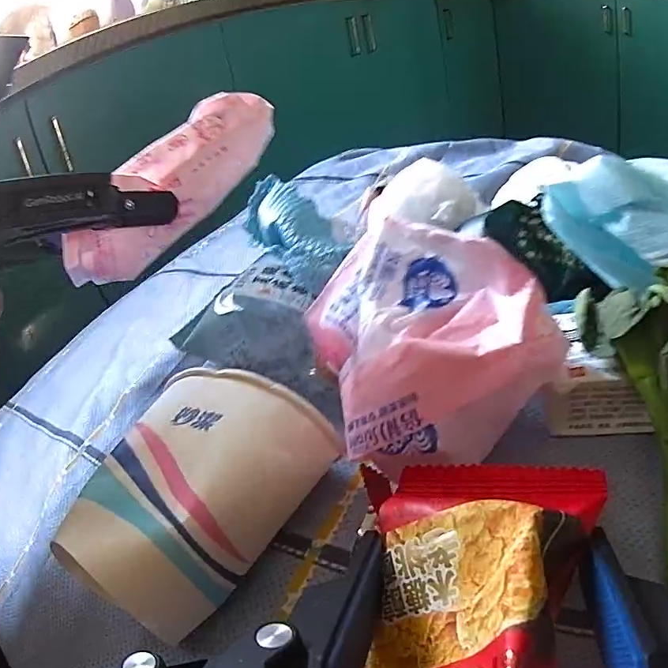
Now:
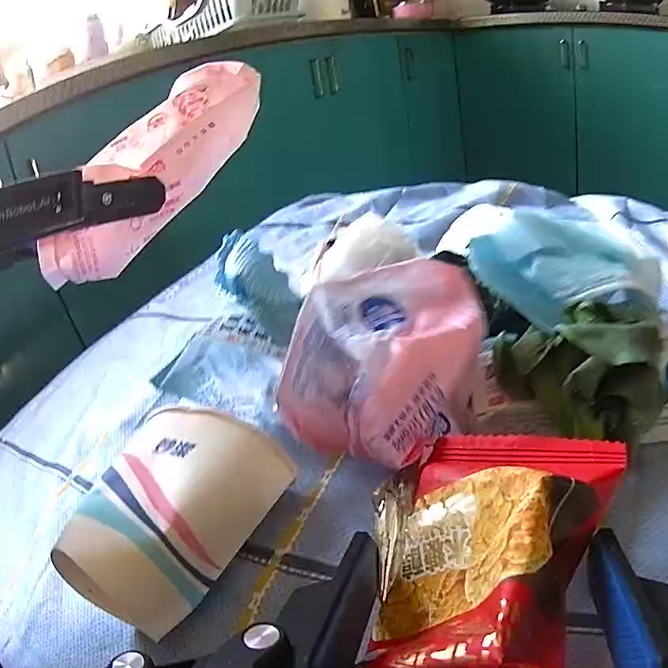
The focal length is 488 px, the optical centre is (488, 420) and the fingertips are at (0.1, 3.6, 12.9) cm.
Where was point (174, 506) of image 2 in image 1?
[194, 489]
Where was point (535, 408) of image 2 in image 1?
[622, 382]
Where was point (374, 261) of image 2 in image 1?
[429, 211]
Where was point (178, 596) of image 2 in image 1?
[198, 594]
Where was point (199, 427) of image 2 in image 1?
[226, 394]
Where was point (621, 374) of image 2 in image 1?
out of view
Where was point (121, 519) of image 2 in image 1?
[132, 506]
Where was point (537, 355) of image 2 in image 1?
[629, 318]
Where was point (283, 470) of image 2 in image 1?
[325, 444]
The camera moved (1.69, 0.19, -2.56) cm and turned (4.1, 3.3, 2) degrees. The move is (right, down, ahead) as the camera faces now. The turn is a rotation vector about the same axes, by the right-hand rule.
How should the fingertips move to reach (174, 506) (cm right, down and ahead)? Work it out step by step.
Same point in image 1: (194, 489)
Lens distortion: too large to triangulate
Estimated depth ≈ 13.6 cm
Right of the camera ≈ -10.4 cm
Down from the camera ≈ 2.9 cm
Offset = (right, down, depth) − fingertips = (-10.4, 2.9, 13.6) − (0.1, 3.6, 12.9) = (-10.5, -0.7, 0.7) cm
Between the fingers? no
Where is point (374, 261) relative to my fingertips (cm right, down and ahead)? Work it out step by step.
Same point in image 1: (429, 211)
Lens distortion: too large to triangulate
Estimated depth ≈ 22.7 cm
Right of the camera ≈ -5.6 cm
Down from the camera ≈ -7.8 cm
Offset = (right, down, depth) − fingertips = (-5.6, -7.8, 22.7) − (0.1, 3.6, 12.9) = (-5.7, -11.4, 9.8) cm
Between the fingers? no
